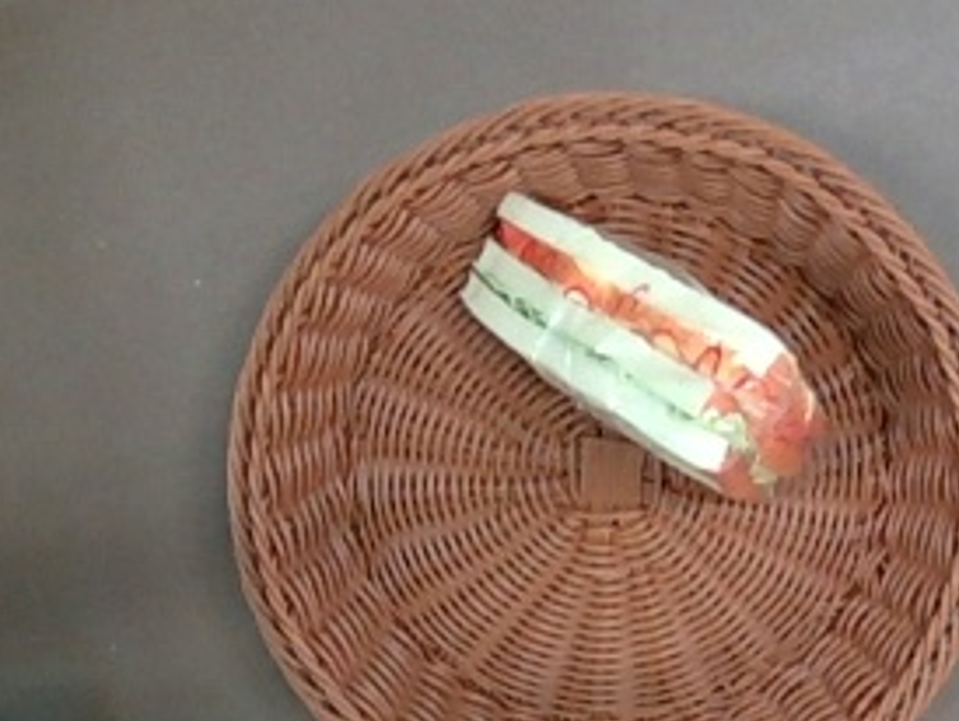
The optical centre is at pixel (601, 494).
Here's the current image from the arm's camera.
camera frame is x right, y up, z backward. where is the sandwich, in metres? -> 0.015, 0.051, -0.456
